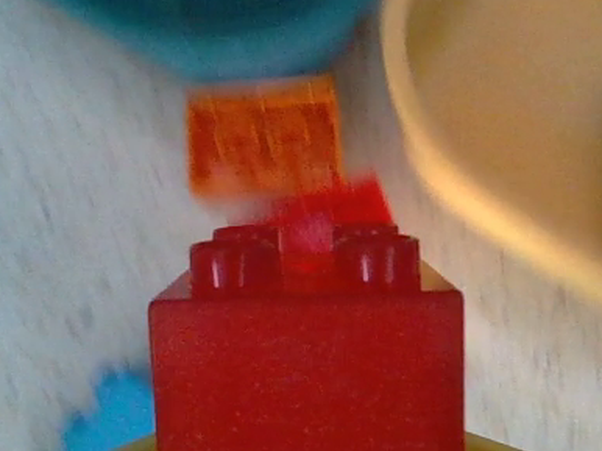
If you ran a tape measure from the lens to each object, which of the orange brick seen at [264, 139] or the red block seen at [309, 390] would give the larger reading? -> the orange brick
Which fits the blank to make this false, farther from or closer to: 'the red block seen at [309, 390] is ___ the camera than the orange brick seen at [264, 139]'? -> farther from
